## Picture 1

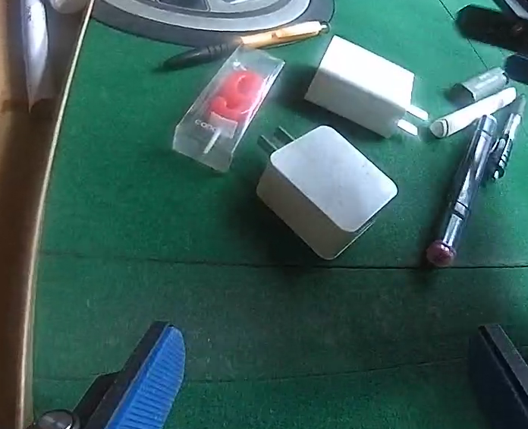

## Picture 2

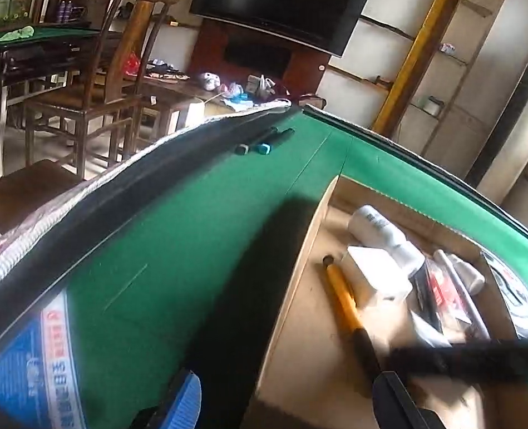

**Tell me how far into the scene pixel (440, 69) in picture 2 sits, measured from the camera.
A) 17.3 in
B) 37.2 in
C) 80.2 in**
C

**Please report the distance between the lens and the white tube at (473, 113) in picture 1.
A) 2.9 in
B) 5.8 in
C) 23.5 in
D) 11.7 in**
D

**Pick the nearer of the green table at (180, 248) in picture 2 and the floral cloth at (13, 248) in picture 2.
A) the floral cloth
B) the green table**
A

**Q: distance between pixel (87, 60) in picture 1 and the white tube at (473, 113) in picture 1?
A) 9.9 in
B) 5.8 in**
A

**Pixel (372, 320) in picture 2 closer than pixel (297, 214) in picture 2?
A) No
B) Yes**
B

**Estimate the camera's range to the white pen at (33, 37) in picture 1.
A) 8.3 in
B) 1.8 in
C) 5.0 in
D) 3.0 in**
A

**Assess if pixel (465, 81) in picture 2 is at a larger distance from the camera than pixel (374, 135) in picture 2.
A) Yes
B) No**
A

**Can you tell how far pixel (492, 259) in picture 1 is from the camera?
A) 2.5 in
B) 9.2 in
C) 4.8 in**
B

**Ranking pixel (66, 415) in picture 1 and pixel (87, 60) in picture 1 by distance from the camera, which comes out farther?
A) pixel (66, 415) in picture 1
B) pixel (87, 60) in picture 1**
B

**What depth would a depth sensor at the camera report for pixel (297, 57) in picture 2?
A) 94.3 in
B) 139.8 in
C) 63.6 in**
A

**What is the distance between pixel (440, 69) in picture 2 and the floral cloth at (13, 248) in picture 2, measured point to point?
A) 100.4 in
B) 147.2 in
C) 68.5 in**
A

